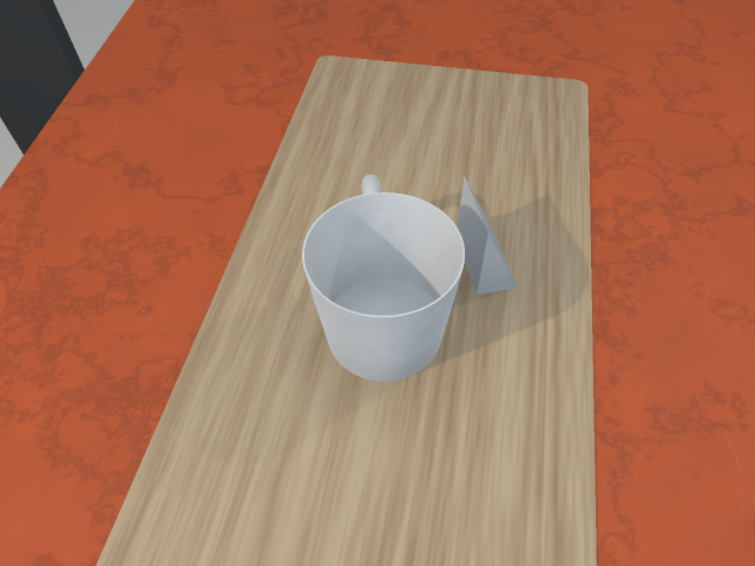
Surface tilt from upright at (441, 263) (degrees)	5°
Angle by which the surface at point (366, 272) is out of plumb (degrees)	6°
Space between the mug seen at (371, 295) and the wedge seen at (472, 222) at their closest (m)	0.023m
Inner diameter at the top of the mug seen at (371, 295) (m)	0.079m
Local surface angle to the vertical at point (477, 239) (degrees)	0°
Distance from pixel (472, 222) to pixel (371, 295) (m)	0.074m
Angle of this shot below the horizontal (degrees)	53°
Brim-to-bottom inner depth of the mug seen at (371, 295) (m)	0.066m
